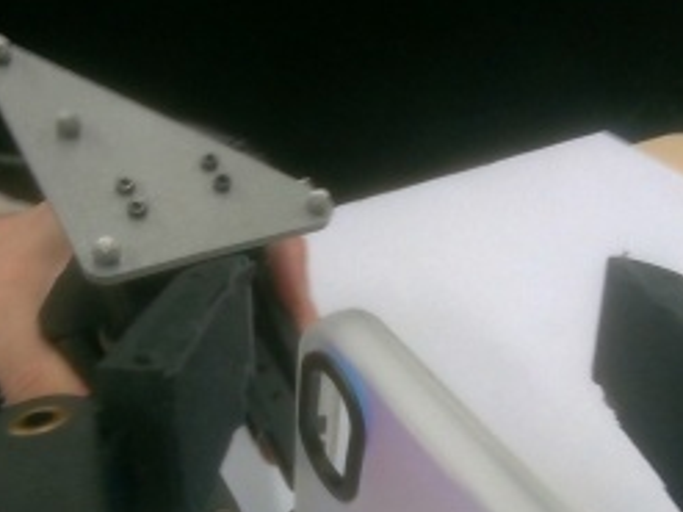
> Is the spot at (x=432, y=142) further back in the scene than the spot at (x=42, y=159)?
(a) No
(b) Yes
b
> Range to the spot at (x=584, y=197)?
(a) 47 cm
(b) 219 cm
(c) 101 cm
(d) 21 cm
a
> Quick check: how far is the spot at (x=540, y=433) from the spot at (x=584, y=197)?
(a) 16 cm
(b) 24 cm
b
